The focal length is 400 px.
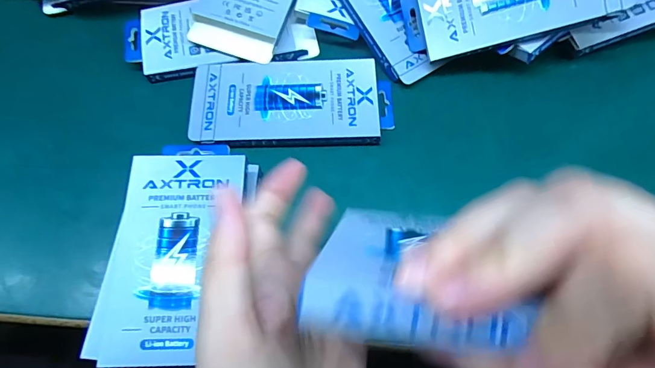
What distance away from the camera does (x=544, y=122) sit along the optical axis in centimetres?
34.4

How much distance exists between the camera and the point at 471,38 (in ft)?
1.092

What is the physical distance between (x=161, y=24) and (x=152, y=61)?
4.1 cm

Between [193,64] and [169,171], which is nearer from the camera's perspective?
[169,171]

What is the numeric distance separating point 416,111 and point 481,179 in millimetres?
79

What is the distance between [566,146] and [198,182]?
29.7 cm

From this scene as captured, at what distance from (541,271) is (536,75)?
31.6 centimetres

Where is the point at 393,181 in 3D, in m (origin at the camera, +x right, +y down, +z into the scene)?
(0.054, -0.002, 0.326)

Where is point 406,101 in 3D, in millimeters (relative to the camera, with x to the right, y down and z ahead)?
(69, -71, 349)

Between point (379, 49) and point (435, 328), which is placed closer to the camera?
point (435, 328)

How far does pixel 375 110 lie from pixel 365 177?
0.056m

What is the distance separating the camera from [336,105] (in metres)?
0.334

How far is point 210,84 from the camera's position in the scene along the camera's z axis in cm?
34.4

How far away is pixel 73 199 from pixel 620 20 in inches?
25.91

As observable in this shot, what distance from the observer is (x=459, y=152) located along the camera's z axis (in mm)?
332

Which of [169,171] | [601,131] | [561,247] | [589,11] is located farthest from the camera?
[601,131]

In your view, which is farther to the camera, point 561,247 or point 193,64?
point 193,64

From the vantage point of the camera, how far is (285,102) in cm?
33.6

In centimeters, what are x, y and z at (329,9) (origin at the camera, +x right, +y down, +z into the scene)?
(0.2, -15.8, 36.6)

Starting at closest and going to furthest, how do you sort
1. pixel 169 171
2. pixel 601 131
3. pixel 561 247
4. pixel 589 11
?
pixel 561 247 < pixel 169 171 < pixel 589 11 < pixel 601 131

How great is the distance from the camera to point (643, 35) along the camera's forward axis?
38.0 cm

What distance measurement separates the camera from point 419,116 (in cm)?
34.4

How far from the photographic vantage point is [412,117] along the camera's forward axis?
0.344 m
